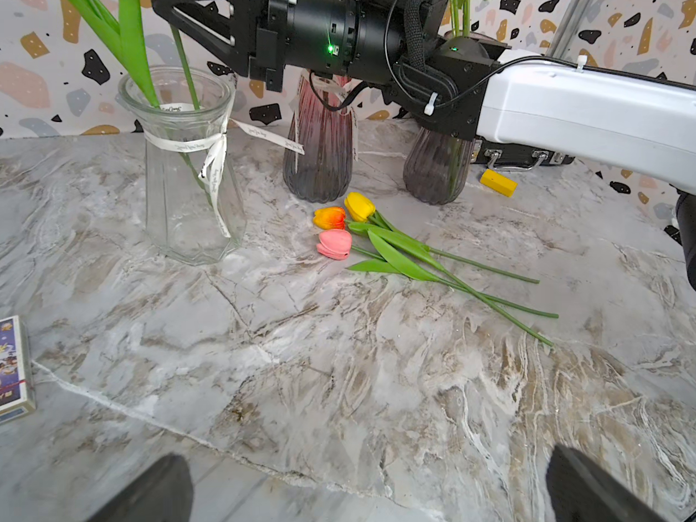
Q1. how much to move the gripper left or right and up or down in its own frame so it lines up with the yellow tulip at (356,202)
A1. To center the yellow tulip at (356,202) on the tool axis, the gripper moves 1.8cm left and 7.3cm down.

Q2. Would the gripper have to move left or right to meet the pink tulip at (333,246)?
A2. The lateral correction needed for the pink tulip at (333,246) is to the left.

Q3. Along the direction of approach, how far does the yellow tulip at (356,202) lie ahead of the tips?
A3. For the fingertips to be even with the yellow tulip at (356,202), the arm must advance 41.0cm.

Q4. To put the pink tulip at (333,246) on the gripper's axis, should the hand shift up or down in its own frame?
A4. In the gripper's own frame, pointing straight at the pink tulip at (333,246) requires the gripper to move down.

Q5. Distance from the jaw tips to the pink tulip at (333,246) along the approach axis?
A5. The forward offset of the pink tulip at (333,246) from the gripper's fingertips along the gripper's axis is 35.4cm.

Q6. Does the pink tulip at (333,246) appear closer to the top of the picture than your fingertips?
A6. Yes.

